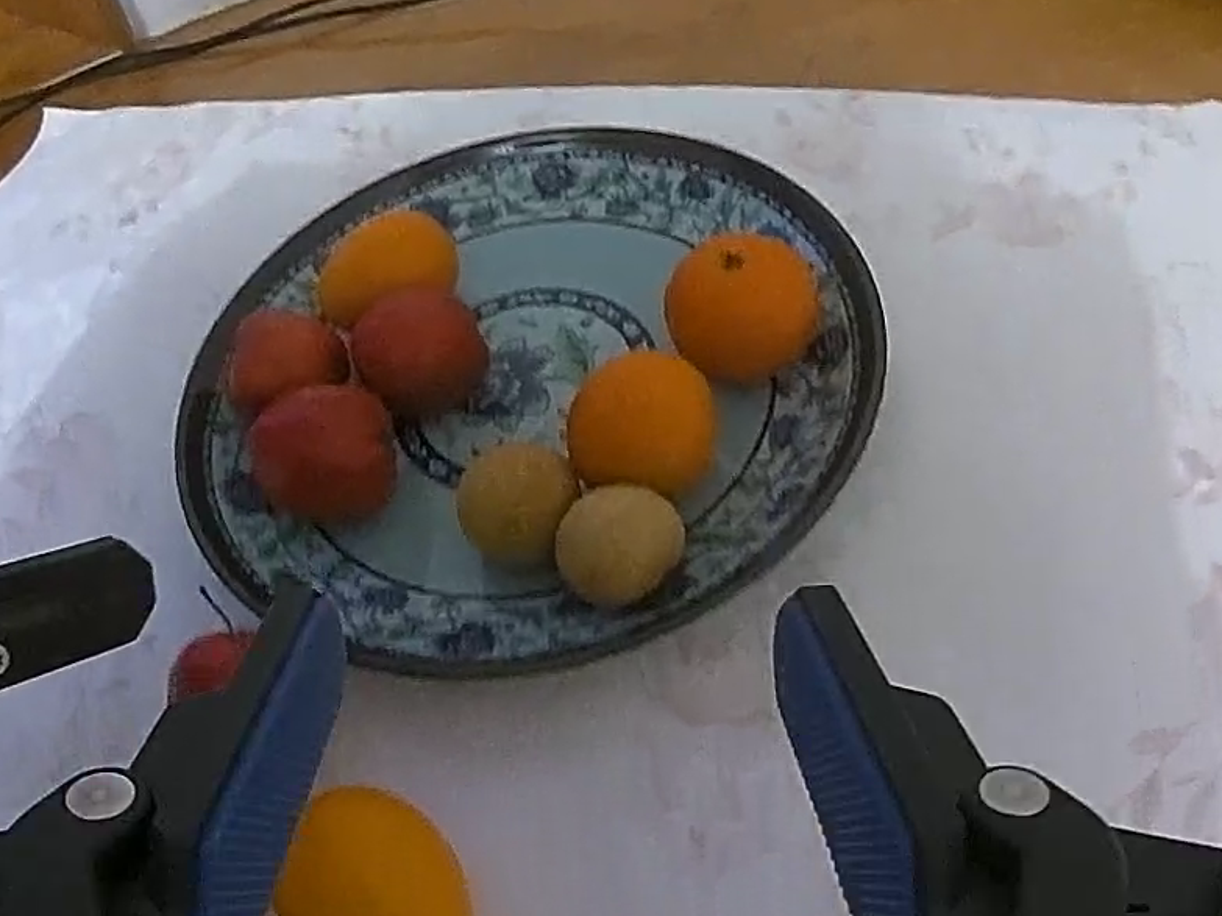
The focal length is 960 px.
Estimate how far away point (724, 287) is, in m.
0.212
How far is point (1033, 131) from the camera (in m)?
0.282
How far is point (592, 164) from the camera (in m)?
0.286
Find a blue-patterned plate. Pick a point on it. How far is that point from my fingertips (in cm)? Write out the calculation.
Where the fingertips would meet: at (569, 625), depth ≈ 12.9 cm
Blue-patterned plate: at (575, 231), depth ≈ 27.7 cm
Forward = object depth − fingertip depth = 27.7 − 12.9 = 14.8 cm
Right of the fingertips ≈ 0.3 cm
Down from the fingertips ≈ -7.4 cm
Straight-line distance = √(forward² + right² + down²) = √(14.8² + 0.3² + (-7.4)²) = 16.5 cm
